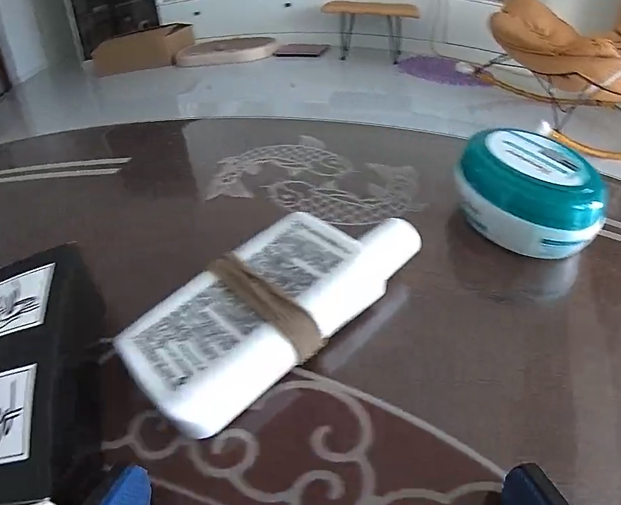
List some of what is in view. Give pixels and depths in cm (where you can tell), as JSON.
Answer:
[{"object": "round teal-lidded white tub", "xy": [532, 200], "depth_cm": 14.3}, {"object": "black box", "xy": [3, 382]}, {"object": "white tube", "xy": [263, 330], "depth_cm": 11.6}]

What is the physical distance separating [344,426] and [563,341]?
0.083 metres

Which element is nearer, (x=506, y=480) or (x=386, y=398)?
(x=506, y=480)

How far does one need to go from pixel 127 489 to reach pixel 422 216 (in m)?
0.150

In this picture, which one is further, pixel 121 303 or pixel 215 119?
pixel 215 119

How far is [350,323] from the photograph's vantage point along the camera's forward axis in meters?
0.136

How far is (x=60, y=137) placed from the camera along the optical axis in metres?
0.293

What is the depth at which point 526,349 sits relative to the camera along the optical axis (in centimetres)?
12.4

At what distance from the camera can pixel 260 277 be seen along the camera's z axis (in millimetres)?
128

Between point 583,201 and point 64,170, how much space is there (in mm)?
291

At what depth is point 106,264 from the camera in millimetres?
169

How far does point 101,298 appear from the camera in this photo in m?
0.149

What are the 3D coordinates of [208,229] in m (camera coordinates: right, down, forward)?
(-0.043, -0.011, 0.178)

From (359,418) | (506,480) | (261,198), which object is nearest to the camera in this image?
(506,480)

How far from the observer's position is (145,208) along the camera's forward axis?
0.643 ft

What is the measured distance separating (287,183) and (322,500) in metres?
0.143

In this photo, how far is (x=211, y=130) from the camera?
0.254m

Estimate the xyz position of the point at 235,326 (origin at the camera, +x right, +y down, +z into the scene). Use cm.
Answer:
(-2.1, 2.0, 11.7)
